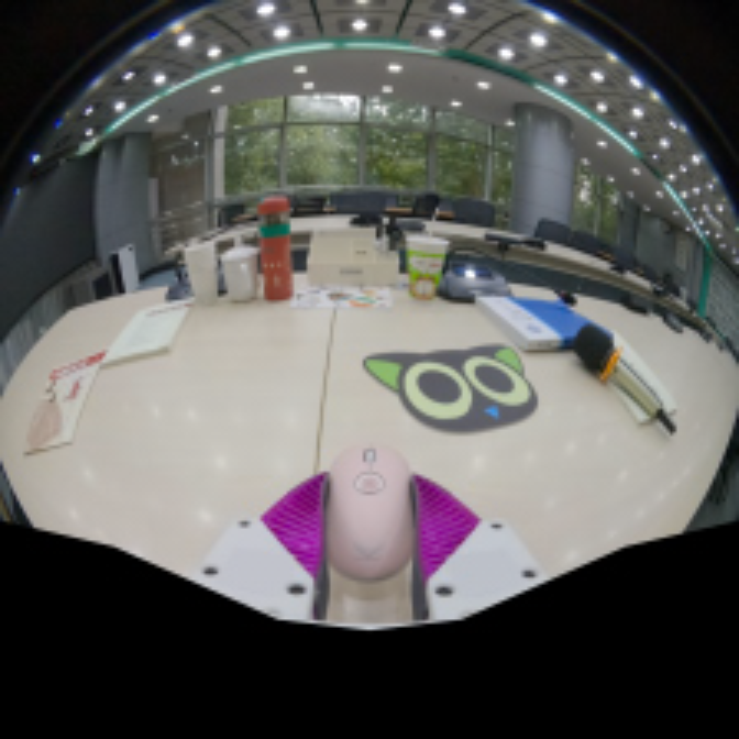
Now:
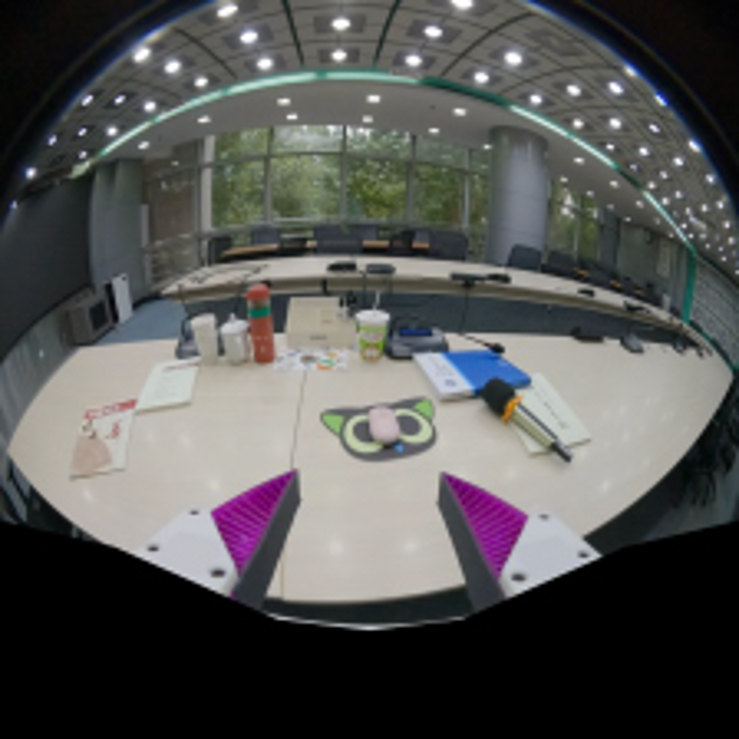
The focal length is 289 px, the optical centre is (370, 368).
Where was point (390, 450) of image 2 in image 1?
[479, 414]
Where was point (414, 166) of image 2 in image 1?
[433, 140]
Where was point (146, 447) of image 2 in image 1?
[103, 409]
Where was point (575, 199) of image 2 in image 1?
[595, 184]
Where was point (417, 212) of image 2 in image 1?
[438, 184]
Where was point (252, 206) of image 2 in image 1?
[265, 179]
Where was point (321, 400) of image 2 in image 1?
[362, 343]
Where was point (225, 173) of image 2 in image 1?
[238, 146]
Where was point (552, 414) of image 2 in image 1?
[640, 377]
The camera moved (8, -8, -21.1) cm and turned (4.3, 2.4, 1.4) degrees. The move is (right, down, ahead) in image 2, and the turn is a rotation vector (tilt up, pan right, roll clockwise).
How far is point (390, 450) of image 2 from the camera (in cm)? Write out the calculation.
In image 1: (479, 414)
Lens distortion: too large to triangulate
Depth ≈ 53.3 cm
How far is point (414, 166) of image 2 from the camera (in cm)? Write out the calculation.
In image 1: (433, 140)
Lens distortion: too large to triangulate
Depth ≈ 455.6 cm
